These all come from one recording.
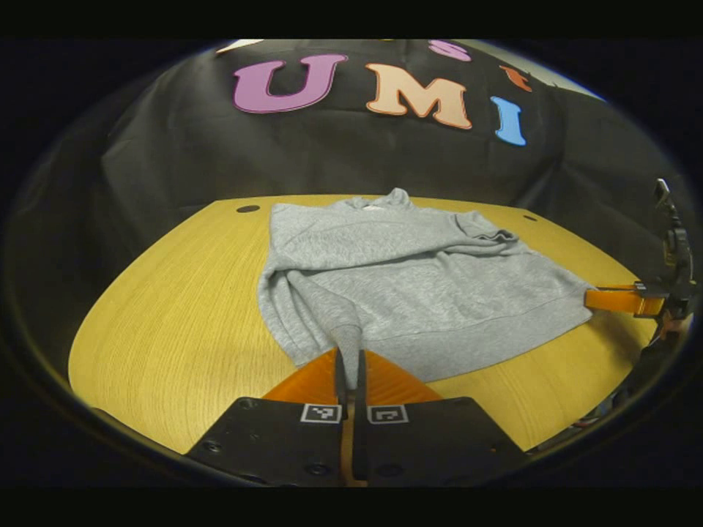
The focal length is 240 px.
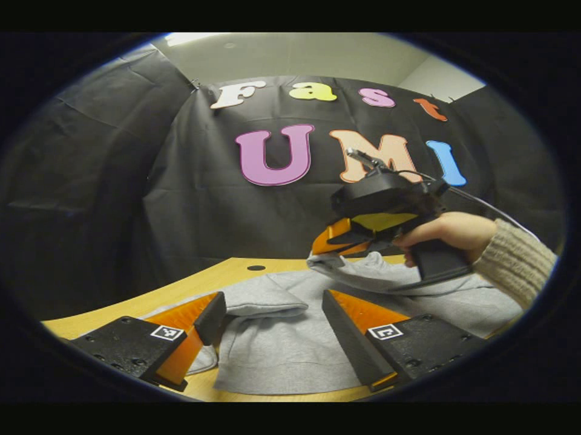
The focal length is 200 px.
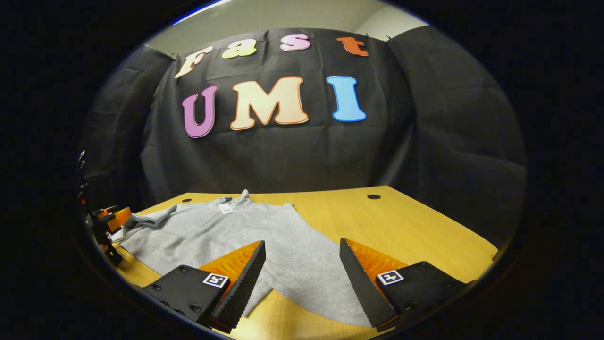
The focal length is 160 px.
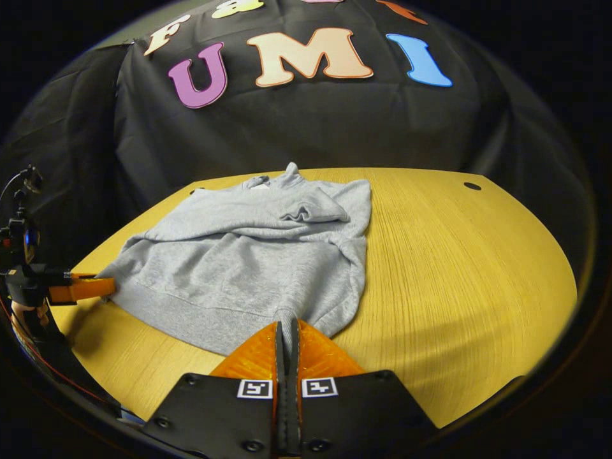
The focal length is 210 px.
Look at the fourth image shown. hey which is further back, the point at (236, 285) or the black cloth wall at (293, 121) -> black cloth wall at (293, 121)
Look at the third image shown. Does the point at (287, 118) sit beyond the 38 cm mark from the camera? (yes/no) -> yes
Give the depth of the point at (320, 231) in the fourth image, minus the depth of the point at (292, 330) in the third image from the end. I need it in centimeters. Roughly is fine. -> 11
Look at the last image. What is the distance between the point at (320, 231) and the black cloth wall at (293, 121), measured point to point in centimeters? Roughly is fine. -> 47
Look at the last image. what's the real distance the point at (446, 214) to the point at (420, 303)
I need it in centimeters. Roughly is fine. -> 24
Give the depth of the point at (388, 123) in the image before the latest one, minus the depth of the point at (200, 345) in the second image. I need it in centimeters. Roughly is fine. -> 55
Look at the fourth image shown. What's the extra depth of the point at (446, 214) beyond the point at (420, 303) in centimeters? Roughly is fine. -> 14
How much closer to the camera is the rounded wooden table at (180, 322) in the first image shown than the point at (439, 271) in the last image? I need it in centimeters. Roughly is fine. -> 5
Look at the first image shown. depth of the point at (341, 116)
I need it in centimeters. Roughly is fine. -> 48
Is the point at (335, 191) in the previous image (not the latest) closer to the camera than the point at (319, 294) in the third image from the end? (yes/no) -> no
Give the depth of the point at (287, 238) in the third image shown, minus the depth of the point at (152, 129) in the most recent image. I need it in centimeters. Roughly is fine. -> -29
